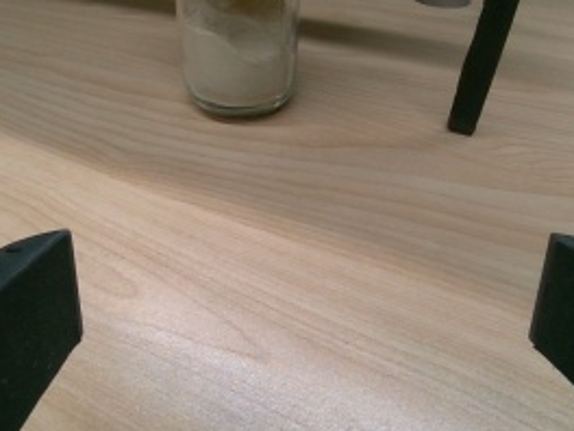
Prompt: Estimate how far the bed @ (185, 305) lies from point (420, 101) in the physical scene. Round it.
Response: I can't spot any bed.

Prompt: If you measured from the camera, would point (235, 412) or the jar be closer?
Response: point (235, 412)

